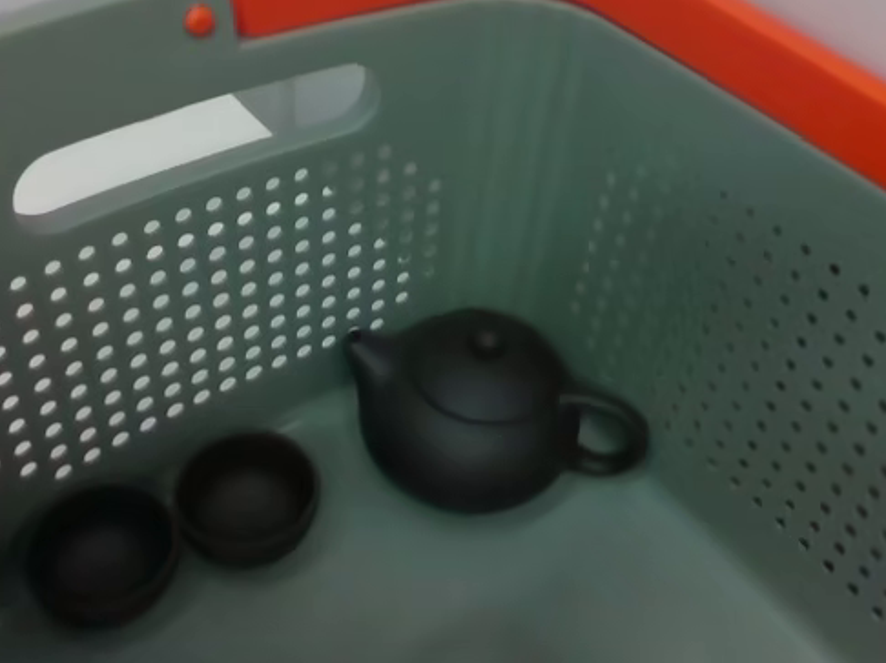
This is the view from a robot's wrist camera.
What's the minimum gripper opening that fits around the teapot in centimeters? 8.6
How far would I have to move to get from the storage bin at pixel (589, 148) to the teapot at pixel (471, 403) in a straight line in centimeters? 9.6
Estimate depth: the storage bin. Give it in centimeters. 37.4
